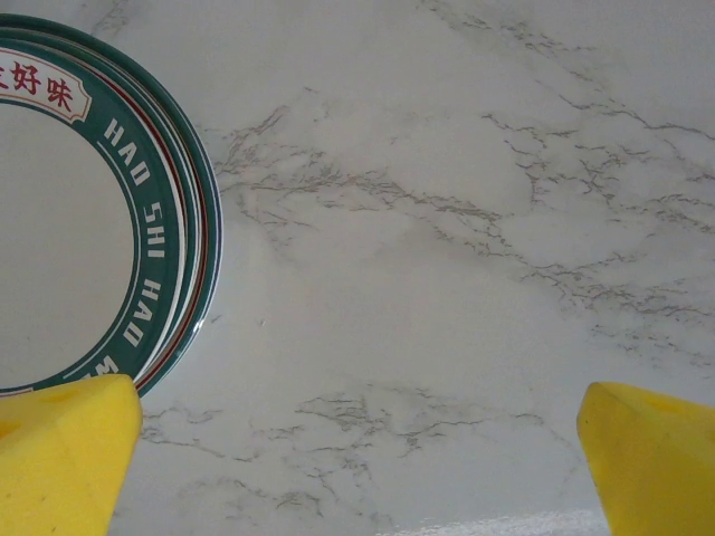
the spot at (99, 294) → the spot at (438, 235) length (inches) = 7
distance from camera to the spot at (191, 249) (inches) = 8
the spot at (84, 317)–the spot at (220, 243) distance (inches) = 3
